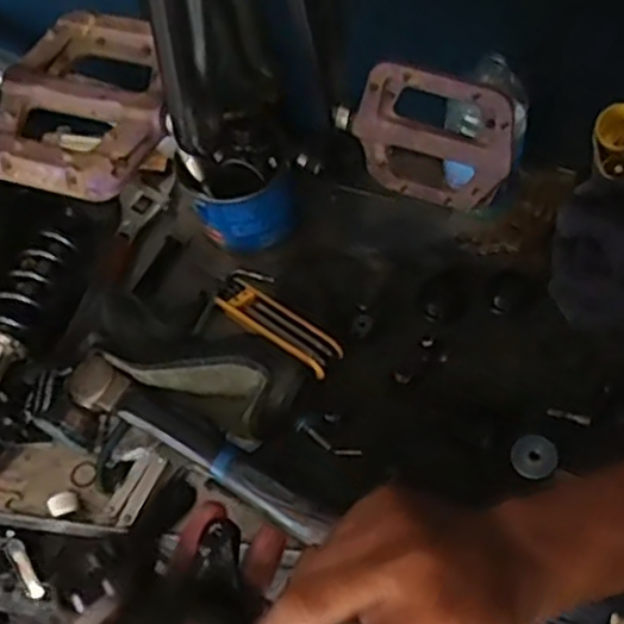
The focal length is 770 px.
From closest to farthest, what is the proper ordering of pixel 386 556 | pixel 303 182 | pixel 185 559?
pixel 386 556 < pixel 185 559 < pixel 303 182

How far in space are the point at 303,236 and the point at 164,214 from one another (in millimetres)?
150

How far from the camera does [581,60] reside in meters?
0.661

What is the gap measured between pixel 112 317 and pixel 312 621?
446 mm

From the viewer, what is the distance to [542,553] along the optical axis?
361 mm

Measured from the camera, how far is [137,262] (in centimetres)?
77.6

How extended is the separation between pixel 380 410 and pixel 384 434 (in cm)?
2.2

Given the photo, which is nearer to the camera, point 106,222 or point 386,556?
point 386,556

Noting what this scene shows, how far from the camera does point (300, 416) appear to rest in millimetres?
658

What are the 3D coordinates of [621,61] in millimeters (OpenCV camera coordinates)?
(271, -220, 648)

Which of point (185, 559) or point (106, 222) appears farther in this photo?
point (106, 222)

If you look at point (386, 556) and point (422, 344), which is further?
point (422, 344)

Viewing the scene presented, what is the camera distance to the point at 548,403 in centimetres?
63.7

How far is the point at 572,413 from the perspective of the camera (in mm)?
630

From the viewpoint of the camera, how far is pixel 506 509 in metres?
0.376

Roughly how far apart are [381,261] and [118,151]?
0.372m

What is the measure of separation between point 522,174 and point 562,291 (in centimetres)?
16.1

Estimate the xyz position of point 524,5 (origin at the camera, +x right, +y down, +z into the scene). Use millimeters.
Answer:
(177, -255, 624)

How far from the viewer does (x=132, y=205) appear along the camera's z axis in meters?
0.815

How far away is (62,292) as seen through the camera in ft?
2.453

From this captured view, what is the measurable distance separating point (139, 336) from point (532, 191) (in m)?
0.404

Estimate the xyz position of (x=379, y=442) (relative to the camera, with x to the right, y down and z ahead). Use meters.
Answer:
(0.057, 0.109, 0.642)

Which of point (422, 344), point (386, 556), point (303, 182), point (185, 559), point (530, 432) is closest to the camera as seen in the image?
point (386, 556)
